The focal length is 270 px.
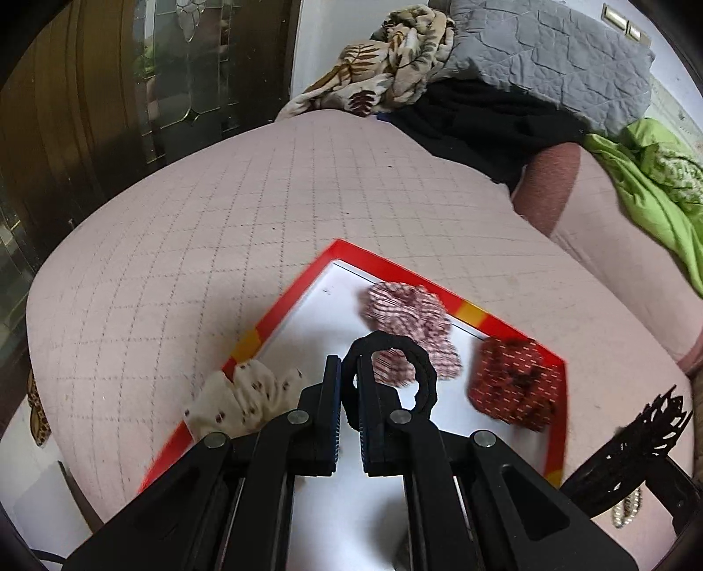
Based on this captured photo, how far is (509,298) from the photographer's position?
0.284 m

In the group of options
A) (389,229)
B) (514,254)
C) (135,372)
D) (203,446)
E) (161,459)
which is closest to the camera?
(203,446)

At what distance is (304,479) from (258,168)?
40.0cm

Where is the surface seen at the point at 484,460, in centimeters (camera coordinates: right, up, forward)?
(3.6, -4.5, 5.6)

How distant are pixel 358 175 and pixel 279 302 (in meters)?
0.282

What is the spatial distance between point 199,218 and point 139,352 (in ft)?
0.583

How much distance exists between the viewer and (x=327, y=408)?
0.282ft

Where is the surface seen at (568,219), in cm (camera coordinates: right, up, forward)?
(44.5, 15.2, 40.0)

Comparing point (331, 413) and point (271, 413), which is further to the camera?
point (271, 413)

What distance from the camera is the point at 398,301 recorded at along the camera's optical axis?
0.197 m

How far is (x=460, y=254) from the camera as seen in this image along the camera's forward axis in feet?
1.023

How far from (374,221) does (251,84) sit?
0.804 meters

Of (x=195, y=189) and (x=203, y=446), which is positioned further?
(x=195, y=189)

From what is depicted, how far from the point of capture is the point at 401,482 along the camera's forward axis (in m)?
0.143

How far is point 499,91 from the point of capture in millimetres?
408

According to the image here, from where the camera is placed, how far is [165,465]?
0.353 feet

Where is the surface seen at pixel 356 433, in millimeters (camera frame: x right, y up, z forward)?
(5, -92, 162)

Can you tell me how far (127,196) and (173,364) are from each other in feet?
1.073

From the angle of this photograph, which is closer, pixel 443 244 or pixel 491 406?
pixel 491 406

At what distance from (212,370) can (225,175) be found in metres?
0.301

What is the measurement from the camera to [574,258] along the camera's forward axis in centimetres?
42.3

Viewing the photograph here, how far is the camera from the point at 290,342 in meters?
0.197

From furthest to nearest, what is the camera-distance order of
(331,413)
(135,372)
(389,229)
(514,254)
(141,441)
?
(514,254)
(389,229)
(135,372)
(141,441)
(331,413)
